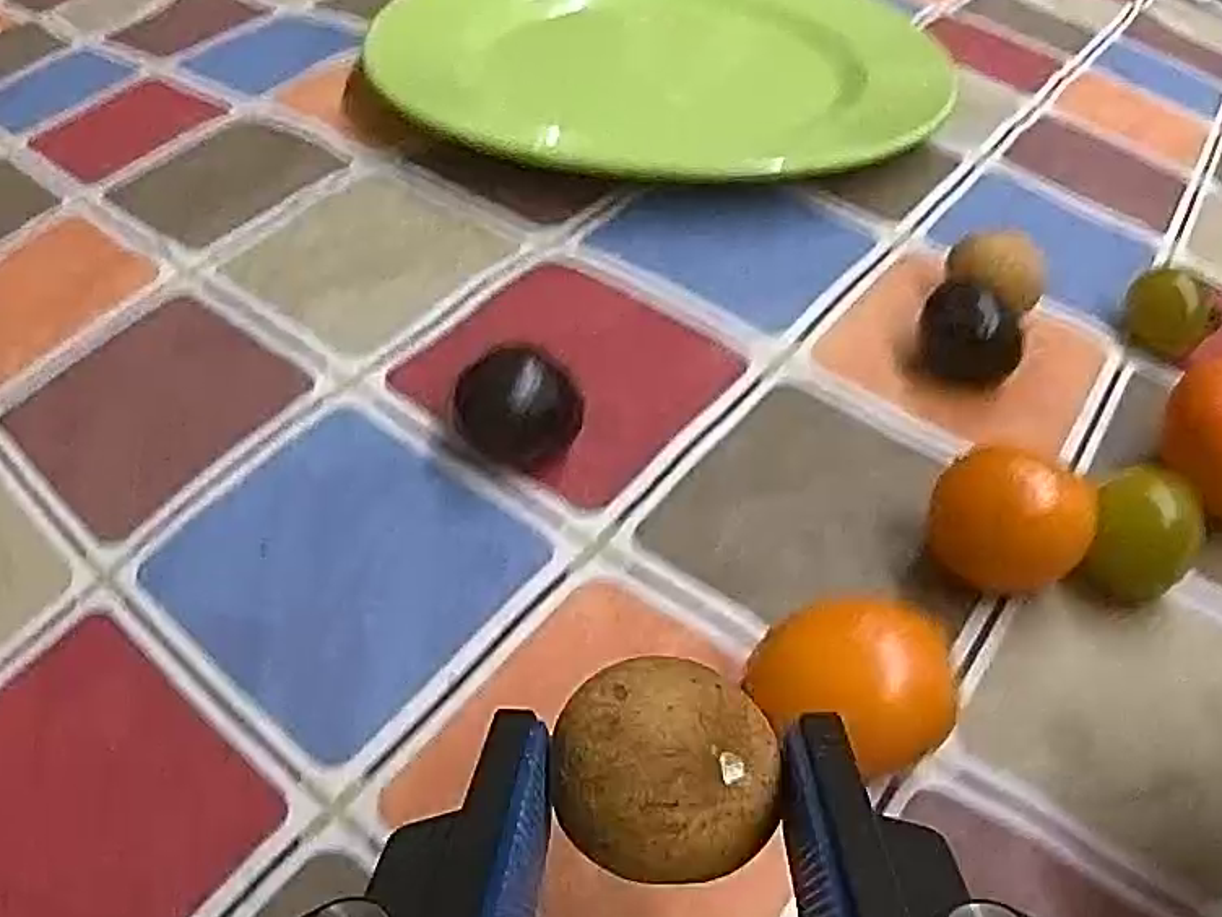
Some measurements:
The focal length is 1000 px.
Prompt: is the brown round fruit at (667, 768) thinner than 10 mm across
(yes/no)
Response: no

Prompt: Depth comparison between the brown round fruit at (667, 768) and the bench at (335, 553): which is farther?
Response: the bench

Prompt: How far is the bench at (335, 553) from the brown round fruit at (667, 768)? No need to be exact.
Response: roughly 118 mm

